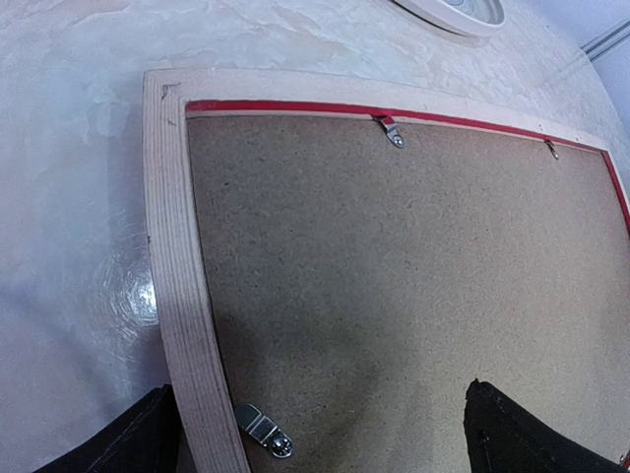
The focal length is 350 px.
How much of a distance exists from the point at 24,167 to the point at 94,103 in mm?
38

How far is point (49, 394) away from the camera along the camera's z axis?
8.1 cm

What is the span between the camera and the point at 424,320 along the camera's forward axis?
129 millimetres

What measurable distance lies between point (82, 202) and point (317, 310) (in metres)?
0.091

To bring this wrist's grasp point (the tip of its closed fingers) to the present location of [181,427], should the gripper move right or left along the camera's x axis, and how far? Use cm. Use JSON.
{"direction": "left", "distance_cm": 4.5}

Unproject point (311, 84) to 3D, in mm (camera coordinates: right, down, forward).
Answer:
(-2, -61, 130)

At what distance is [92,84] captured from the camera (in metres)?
0.113

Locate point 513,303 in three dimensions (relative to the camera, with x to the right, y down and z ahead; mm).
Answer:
(99, 33, 153)

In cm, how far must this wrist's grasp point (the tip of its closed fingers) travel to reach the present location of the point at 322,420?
1.4

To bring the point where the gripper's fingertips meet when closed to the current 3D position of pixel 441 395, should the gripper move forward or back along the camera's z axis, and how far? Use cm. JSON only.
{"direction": "forward", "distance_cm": 2.9}

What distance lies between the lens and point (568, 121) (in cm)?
28.9

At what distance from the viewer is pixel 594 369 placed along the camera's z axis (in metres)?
0.181

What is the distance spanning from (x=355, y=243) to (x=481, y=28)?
215 millimetres

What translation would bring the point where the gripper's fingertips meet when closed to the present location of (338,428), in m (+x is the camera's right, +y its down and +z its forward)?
(0.006, 0.014, 0.011)

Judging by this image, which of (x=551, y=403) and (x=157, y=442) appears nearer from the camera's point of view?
(x=157, y=442)

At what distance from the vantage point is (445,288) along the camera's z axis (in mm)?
137

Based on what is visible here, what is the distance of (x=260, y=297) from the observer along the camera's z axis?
0.108m

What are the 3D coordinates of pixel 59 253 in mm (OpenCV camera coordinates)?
(-86, 6, 95)

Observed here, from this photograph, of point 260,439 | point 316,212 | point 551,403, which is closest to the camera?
point 260,439

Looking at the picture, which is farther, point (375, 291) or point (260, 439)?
point (375, 291)

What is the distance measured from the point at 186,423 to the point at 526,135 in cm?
24.7

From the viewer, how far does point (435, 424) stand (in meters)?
0.119

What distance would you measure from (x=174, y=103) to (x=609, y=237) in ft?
1.137

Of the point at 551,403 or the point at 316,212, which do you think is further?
the point at 551,403

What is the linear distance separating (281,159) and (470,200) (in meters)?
0.095

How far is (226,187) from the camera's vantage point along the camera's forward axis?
0.373 feet

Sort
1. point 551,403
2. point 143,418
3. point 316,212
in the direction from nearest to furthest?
1. point 143,418
2. point 316,212
3. point 551,403
